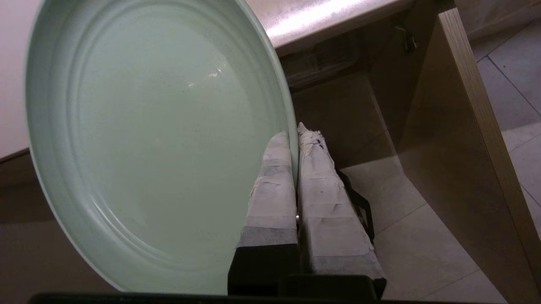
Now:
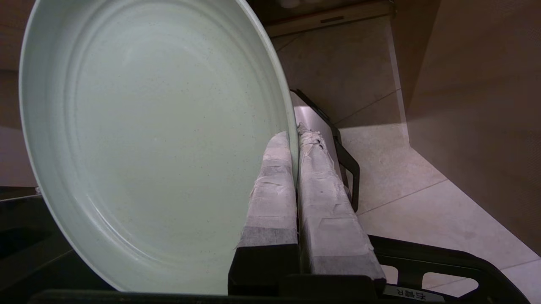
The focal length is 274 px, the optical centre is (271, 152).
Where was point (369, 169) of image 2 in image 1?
[375, 197]
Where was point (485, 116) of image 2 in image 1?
[449, 198]
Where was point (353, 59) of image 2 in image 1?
[345, 111]
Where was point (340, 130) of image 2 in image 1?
[345, 169]
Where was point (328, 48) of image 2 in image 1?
[323, 105]
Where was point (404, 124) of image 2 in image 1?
[396, 156]
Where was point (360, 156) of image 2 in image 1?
[366, 187]
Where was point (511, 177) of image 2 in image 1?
[468, 237]
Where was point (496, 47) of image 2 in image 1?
[444, 171]
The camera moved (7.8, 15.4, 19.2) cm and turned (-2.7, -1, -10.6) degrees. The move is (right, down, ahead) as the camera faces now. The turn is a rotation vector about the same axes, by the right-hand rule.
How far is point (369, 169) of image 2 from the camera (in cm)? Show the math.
Same point in image 1: (375, 197)
Lens distortion: small
With the camera's turn undone = (375, 197) rotated by (2.7, 1, 10.6) degrees = (371, 203)
Shift in y = 203 - 169 = 34 px
Pixels from centre = 203 - 152 = 51 px
Depth = (focal length * move down - pixels from centre * move ahead) / shift = (274 * 15.4 - 51 * 19.2) / 34 = (4219.6 - 979.2) / 34 = 3240.4 / 34 = 95.3 cm
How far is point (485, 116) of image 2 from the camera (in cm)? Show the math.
Same point in image 1: (449, 198)
Lens distortion: small
With the camera's turn undone = (449, 198) rotated by (2.7, 1, 10.6) degrees = (444, 218)
Shift in y = 218 - 116 = 102 px
Pixels from centre = 218 - 152 = 66 px
Depth = (focal length * move down - pixels from centre * move ahead) / shift = (274 * 15.4 - 66 * 19.2) / 102 = (4219.6 - 1267.2) / 102 = 2952.4 / 102 = 28.9 cm
